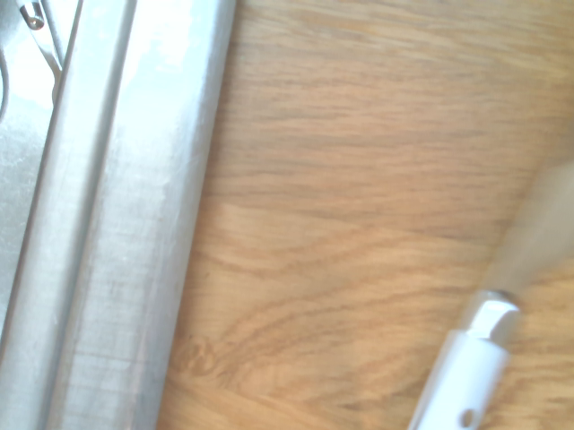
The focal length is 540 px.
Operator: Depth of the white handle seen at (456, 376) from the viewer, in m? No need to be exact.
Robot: Approx. 0.14 meters.
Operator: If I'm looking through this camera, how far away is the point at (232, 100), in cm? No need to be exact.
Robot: Approx. 15 centimeters.
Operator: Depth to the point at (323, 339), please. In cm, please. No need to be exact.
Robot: Approx. 15 centimeters.
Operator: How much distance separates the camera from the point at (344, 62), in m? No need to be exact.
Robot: Approx. 0.16 meters.
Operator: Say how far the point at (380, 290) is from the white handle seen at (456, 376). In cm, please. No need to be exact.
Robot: Approx. 3 centimeters.
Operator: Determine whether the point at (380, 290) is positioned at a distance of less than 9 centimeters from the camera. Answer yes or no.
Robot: No.
